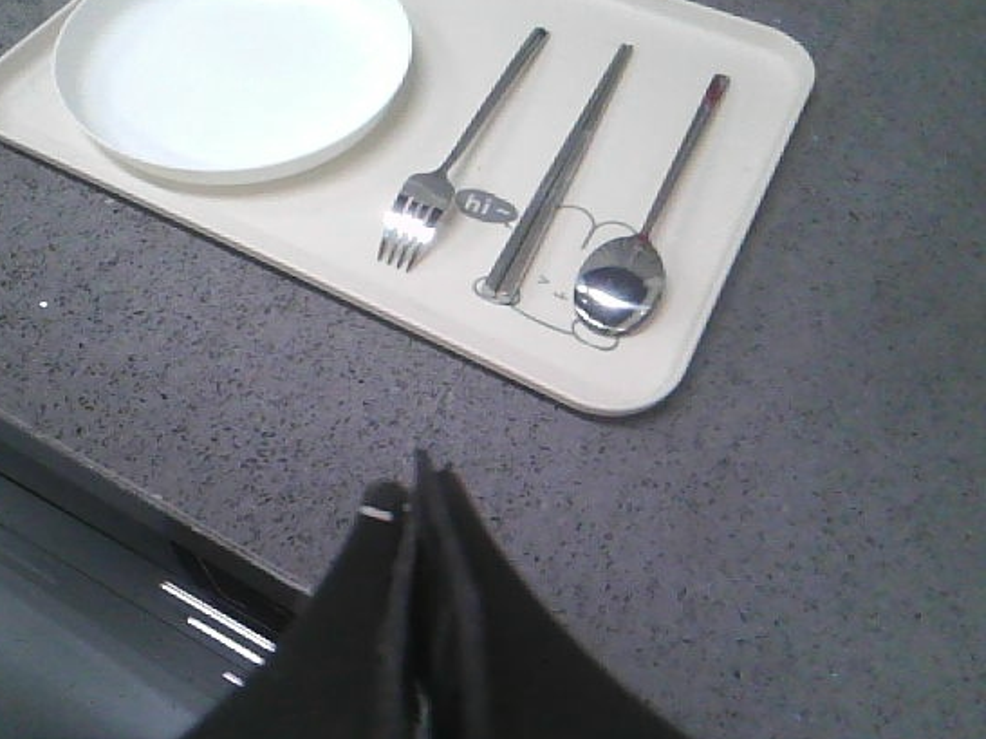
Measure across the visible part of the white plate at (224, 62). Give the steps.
Actual size ≈ 18.3 cm
Edges: (55, 61), (409, 61)
Size in the image = 409 − 55 = 354 px
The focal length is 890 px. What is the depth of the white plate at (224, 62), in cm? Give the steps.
Distance = focal length × actual size ÷ size in the image = 890 × 18.3 ÷ 354 = 46.0 cm
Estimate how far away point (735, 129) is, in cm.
45.6
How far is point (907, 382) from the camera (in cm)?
37.1
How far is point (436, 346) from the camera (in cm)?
38.3
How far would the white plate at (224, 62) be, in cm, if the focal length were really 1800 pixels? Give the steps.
Distance = focal length × actual size ÷ size in the image = 1800 × 18.3 ÷ 354 = 93.1 cm
